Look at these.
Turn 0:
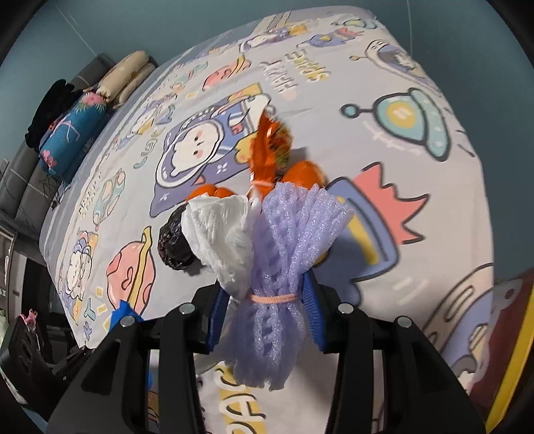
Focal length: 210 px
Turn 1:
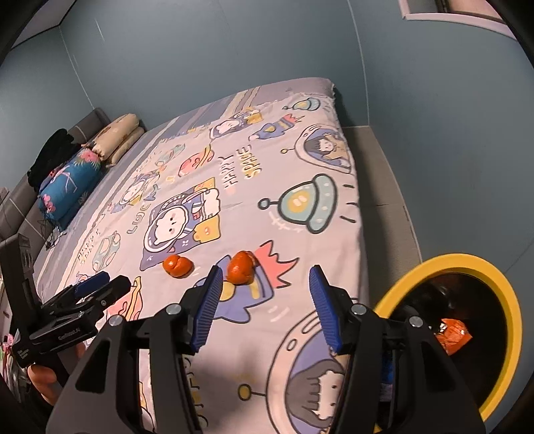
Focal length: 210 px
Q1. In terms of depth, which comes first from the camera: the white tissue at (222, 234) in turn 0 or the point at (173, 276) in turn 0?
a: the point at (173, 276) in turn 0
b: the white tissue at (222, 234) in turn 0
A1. b

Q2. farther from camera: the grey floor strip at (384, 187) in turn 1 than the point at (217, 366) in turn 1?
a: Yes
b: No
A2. a

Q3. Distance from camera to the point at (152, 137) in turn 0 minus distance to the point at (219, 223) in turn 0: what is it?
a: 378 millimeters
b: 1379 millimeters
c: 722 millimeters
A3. a

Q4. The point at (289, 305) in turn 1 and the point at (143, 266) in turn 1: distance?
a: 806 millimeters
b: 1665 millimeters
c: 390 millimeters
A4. c

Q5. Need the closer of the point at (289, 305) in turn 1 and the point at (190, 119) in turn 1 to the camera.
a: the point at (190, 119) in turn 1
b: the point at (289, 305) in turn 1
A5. b

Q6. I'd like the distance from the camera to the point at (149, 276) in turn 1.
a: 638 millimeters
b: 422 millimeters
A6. b

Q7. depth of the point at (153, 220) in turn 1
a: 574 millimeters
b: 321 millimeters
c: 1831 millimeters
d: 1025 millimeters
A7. a

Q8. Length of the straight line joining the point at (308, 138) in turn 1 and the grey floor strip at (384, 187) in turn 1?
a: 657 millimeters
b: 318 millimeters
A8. a

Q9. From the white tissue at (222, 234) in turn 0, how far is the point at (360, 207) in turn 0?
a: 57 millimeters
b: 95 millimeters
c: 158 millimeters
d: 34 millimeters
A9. c

